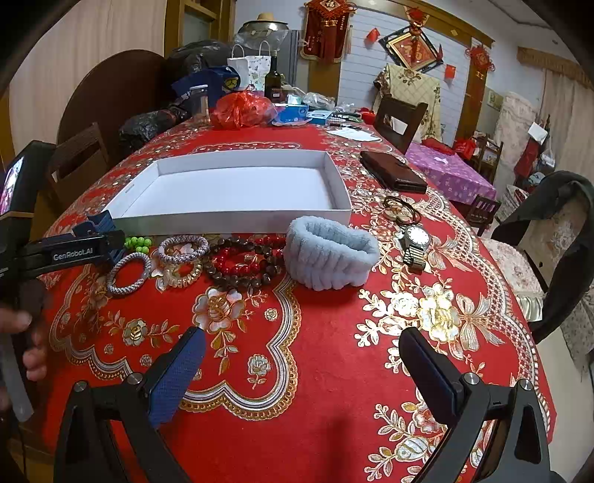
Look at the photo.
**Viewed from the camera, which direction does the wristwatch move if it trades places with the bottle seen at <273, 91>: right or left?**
left

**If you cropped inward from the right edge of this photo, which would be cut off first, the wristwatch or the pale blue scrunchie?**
the wristwatch

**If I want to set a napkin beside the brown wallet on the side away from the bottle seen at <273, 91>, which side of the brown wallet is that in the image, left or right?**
right

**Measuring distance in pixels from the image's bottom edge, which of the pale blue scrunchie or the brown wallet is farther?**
the brown wallet

